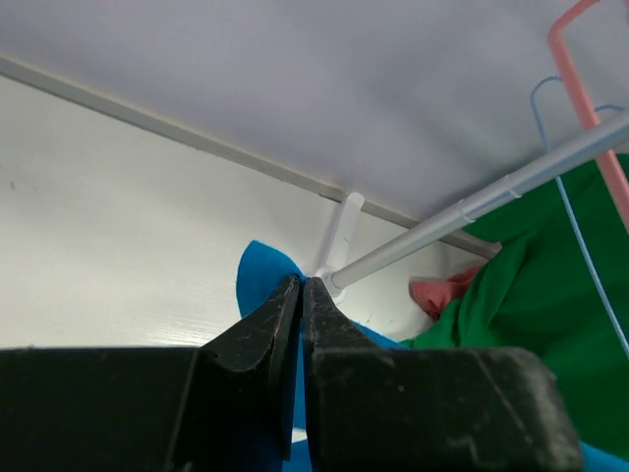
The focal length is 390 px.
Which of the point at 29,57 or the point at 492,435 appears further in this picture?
the point at 29,57

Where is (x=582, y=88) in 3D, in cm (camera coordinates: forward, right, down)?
(33.8, 23.5, -13.5)

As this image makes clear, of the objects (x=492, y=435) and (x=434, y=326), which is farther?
(x=434, y=326)

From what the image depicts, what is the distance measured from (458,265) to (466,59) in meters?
0.39

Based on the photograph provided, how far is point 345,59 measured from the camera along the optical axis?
46.4 centimetres

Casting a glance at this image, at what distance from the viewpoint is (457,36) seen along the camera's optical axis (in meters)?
0.43

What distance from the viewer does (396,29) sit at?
16.85 inches

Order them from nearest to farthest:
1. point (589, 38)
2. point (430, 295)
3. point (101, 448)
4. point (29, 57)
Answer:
point (101, 448)
point (589, 38)
point (29, 57)
point (430, 295)

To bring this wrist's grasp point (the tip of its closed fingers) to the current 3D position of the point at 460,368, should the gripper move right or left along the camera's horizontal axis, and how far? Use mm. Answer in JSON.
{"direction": "right", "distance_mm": 18}

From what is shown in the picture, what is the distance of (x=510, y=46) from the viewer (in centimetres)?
44.2

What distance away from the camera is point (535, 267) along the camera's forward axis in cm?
57.3

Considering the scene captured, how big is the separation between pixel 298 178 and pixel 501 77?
12.61 inches

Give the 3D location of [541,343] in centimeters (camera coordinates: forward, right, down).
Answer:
(55.5, 32.6, 14.9)

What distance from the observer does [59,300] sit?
15.05 inches

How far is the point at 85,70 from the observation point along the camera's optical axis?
1.587ft

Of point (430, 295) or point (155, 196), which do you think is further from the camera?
point (430, 295)

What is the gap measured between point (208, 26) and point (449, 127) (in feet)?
1.14

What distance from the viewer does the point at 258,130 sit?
56.6cm

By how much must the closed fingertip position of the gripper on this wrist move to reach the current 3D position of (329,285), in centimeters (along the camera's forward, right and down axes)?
(37.0, 2.3, 4.3)

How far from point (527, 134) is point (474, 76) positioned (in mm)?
143

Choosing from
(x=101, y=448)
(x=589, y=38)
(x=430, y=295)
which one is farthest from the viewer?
(x=430, y=295)

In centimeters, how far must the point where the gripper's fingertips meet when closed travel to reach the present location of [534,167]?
24.7

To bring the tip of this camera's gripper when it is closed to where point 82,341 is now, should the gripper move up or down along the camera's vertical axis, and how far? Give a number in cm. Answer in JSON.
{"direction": "down", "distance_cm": 8.3}

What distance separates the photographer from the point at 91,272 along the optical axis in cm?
40.8

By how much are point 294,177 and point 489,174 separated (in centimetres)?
32.5

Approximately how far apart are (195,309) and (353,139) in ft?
1.09

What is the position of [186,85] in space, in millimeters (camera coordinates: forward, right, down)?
(501, -172, -205)
